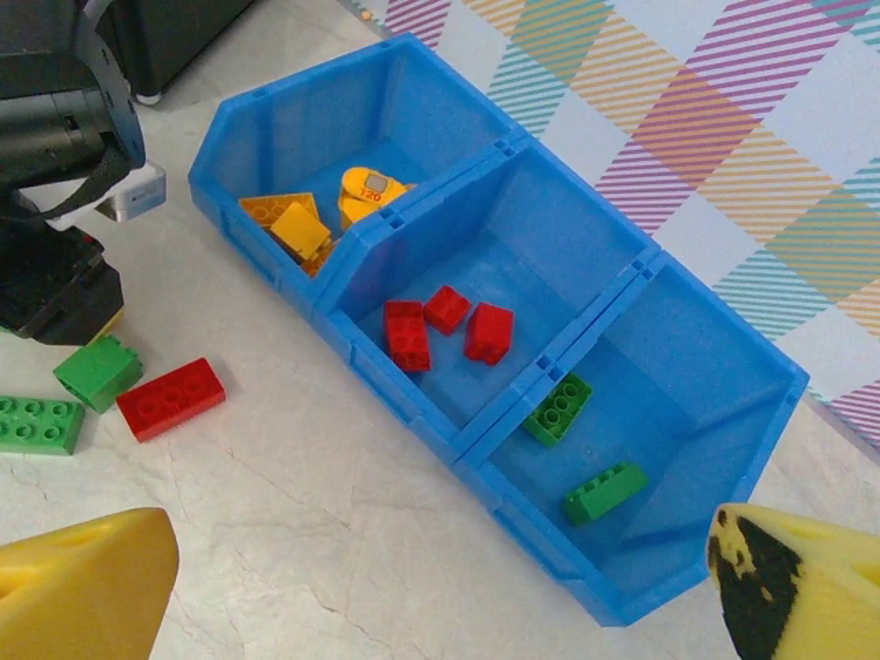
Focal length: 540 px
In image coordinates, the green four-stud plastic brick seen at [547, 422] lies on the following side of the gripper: right.
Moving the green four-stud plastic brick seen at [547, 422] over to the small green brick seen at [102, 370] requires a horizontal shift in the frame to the left.
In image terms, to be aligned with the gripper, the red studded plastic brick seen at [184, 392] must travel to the right.
